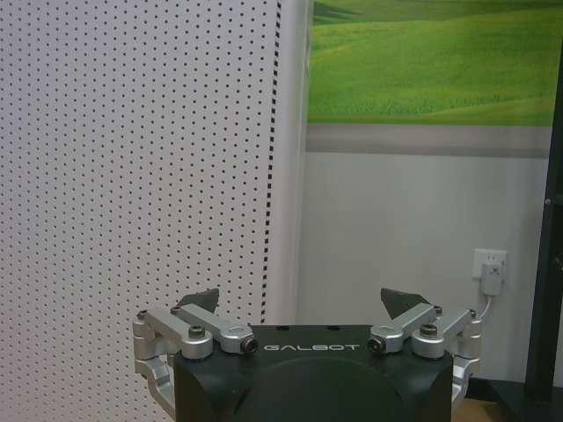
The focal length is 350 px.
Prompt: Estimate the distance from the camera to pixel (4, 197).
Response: The camera depth at pixel (4, 197) is 23.0 inches.

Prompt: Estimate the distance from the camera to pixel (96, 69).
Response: The camera depth at pixel (96, 69) is 21.4 inches.

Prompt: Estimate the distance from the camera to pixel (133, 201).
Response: The camera depth at pixel (133, 201) is 21.6 inches.

